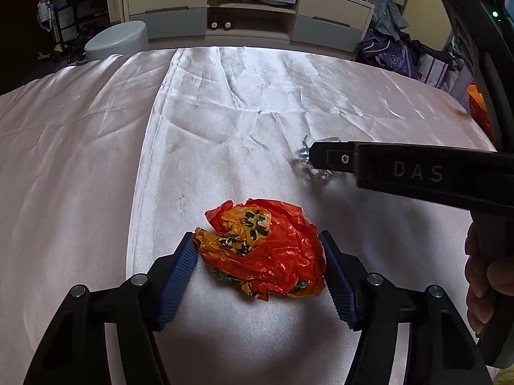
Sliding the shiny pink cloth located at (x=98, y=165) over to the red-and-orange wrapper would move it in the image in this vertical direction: down.
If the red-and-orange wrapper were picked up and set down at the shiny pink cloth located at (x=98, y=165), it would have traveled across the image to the left.
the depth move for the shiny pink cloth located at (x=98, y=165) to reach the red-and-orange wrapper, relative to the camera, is closer
